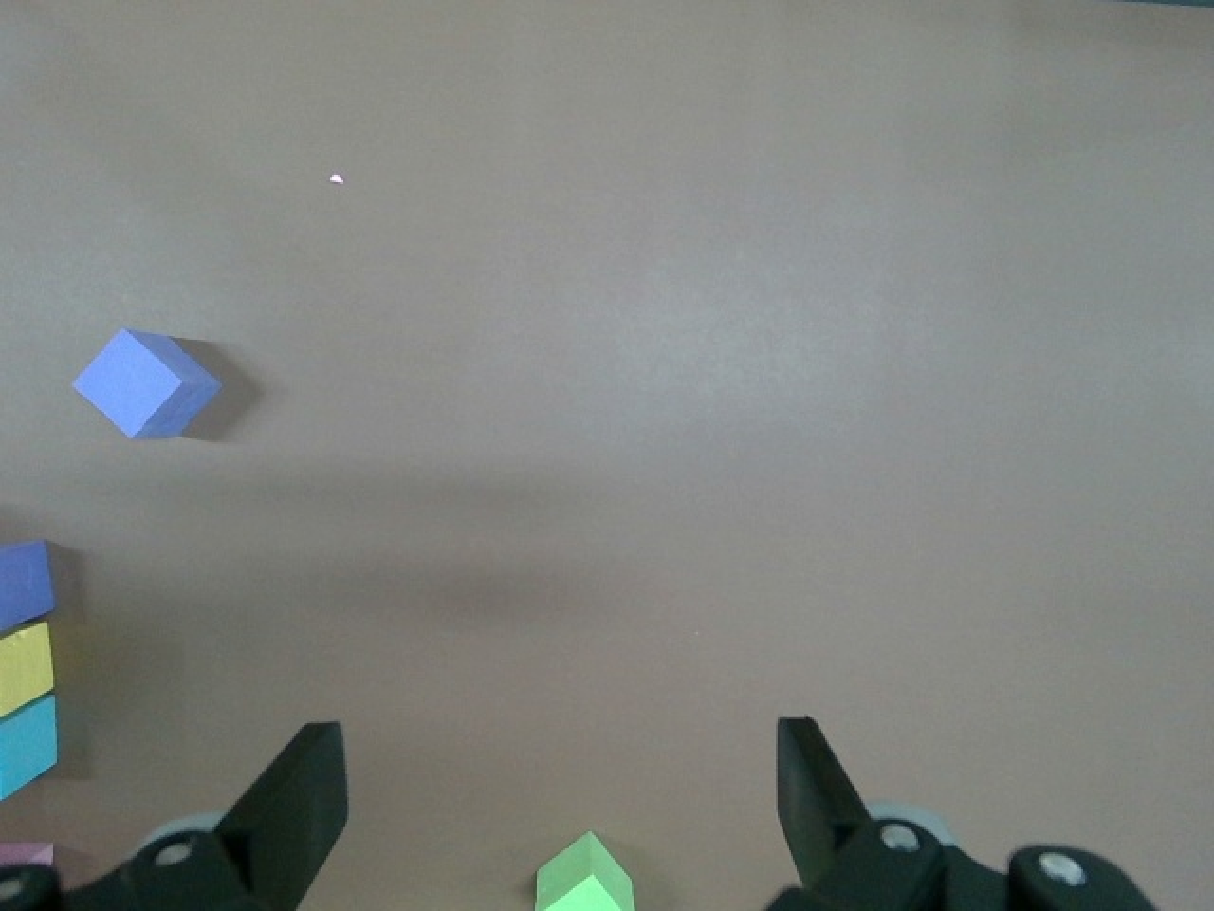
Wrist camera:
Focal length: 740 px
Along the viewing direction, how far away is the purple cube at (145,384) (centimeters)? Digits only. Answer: 54.3
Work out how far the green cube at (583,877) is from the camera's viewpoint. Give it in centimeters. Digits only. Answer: 59.5
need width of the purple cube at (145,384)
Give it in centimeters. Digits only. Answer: 8.1
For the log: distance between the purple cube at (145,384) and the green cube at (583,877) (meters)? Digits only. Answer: 0.516
